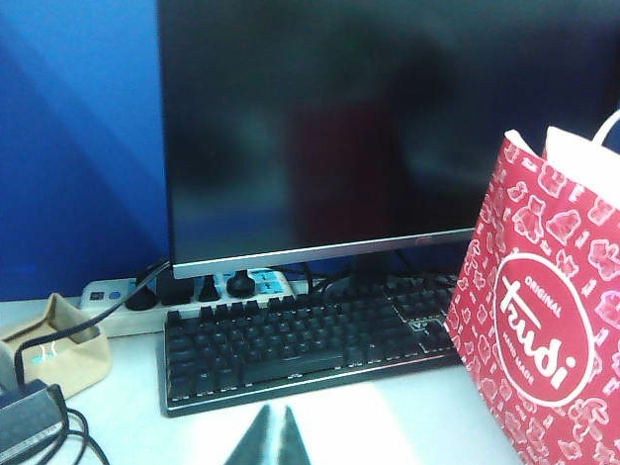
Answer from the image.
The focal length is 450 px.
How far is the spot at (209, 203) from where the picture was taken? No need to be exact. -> 45 centimeters
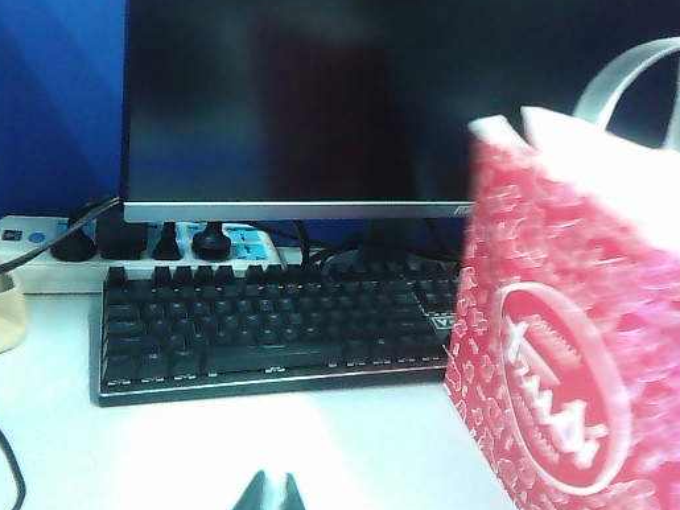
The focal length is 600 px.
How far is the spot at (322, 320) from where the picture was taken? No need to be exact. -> 54 centimeters
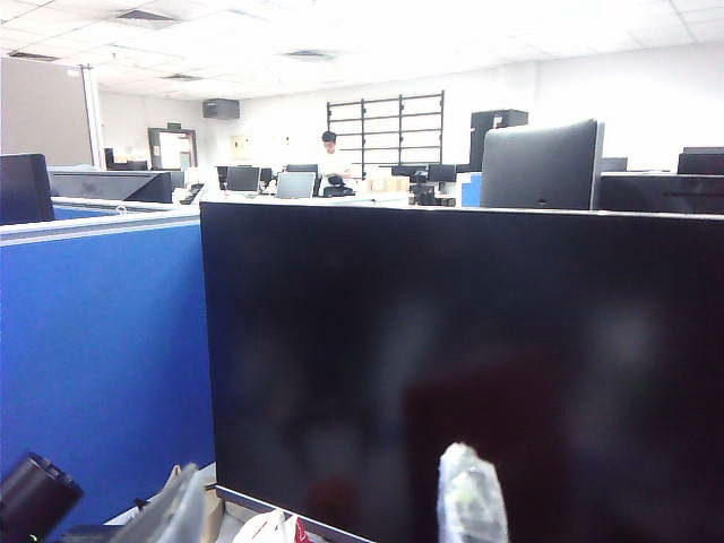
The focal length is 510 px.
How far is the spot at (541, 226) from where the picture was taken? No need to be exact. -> 41 centimeters
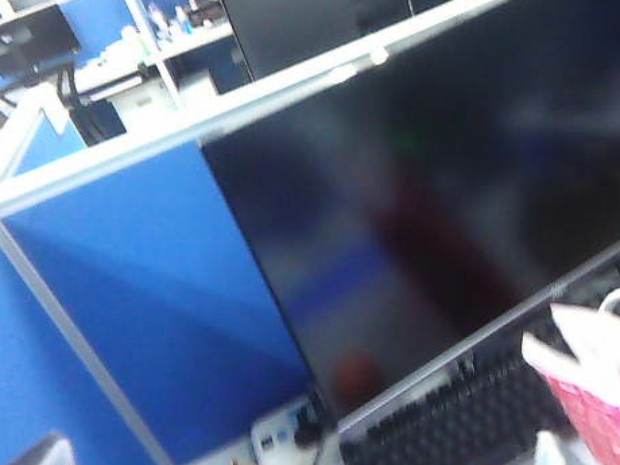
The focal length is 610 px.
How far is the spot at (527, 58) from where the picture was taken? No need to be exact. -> 59 centimeters
